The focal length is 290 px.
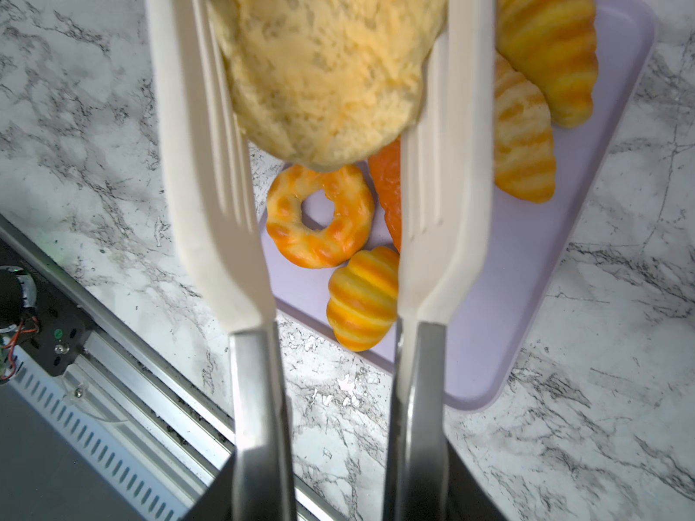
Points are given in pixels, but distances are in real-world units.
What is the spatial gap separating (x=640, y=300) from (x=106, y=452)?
21.57 inches

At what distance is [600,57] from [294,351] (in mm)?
389

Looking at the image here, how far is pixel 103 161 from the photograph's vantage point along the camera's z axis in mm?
339

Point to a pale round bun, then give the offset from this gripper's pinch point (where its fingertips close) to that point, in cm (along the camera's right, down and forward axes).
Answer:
(325, 81), offset (-0.4, -9.1, -2.1)

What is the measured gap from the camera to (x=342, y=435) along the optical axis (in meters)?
0.289

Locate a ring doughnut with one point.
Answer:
(321, 216)

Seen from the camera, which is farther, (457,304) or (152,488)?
(152,488)

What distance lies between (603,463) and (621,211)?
0.675 feet

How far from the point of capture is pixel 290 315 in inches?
11.37

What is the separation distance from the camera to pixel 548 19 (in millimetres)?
227

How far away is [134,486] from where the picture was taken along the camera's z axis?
0.318 meters

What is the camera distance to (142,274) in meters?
0.327

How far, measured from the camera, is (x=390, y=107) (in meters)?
0.077

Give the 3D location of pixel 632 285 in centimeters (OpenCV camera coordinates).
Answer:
(25.0, 2.0, 25.7)

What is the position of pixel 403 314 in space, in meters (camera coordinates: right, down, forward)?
(0.012, 0.011, 0.065)

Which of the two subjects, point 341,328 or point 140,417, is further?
point 140,417

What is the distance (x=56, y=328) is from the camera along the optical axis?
0.329 m

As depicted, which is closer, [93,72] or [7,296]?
[7,296]

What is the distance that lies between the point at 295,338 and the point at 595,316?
0.908ft
